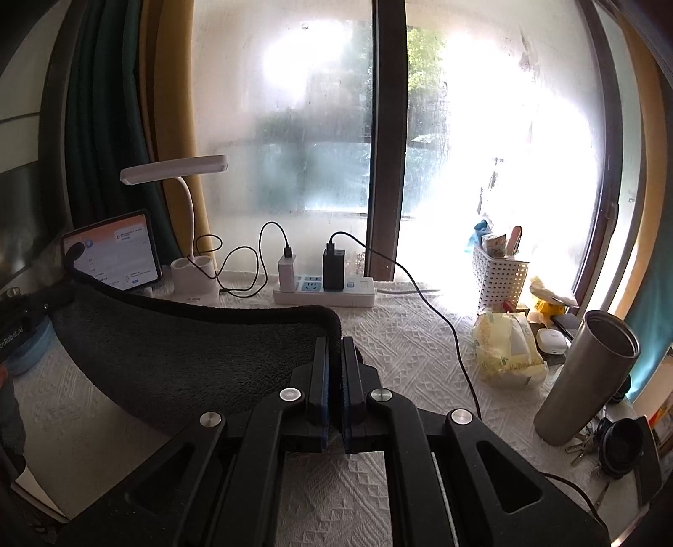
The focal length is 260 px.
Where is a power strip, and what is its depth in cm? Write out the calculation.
Pixel: (358, 293)
Endpoints: (273, 290), (375, 292)
Apparent span = √((375 - 273)² + (292 - 290)²) = 102 px
True span ≈ 19.1 cm
Depth = focal length × true span / apparent span = 260 × 19.1 / 102 = 48.7 cm
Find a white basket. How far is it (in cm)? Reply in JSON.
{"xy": [501, 278], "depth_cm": 40.3}
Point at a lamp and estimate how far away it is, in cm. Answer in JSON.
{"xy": [192, 285], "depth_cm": 46.8}
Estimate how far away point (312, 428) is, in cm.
6.7
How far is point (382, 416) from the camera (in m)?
0.071
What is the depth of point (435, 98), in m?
0.467
